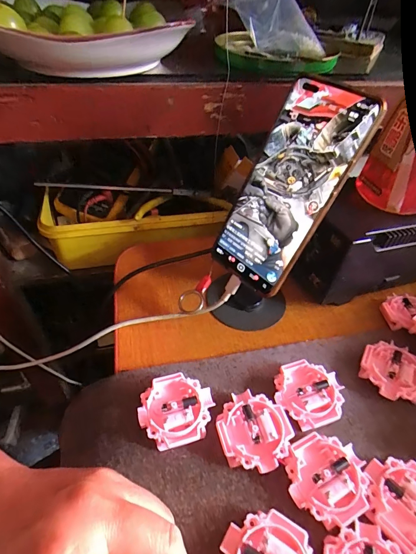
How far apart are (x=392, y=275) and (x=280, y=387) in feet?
0.619

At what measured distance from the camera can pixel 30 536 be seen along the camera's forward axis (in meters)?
0.144

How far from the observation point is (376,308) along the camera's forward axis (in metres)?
0.357

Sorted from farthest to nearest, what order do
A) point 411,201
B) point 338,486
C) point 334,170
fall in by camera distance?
1. point 411,201
2. point 334,170
3. point 338,486

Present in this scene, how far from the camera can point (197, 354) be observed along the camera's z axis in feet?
1.002

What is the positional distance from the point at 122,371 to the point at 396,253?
0.285 m

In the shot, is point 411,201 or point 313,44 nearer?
point 411,201

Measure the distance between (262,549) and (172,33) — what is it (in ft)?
1.200

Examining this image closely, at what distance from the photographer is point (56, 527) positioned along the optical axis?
14.7cm

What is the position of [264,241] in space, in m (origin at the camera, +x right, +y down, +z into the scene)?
(0.048, -0.030, 0.285)

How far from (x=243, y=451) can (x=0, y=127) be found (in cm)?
33.7

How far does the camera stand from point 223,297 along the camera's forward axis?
12.29 inches

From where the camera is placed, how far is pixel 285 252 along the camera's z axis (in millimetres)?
272

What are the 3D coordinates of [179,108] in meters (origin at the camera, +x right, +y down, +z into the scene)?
(-0.028, -0.165, 0.327)

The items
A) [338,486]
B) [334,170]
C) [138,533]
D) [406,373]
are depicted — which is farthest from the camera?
[406,373]

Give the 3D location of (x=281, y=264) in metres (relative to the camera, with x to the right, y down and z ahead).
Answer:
(0.060, -0.010, 0.275)

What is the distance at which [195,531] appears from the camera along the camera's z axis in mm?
210

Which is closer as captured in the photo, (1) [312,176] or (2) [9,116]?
(1) [312,176]

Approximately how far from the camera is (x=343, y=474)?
22.4cm

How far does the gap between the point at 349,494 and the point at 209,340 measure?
15.7 cm

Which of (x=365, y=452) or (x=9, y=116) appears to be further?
(x=9, y=116)

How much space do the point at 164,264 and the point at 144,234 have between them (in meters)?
0.094

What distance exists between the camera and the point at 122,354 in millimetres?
304
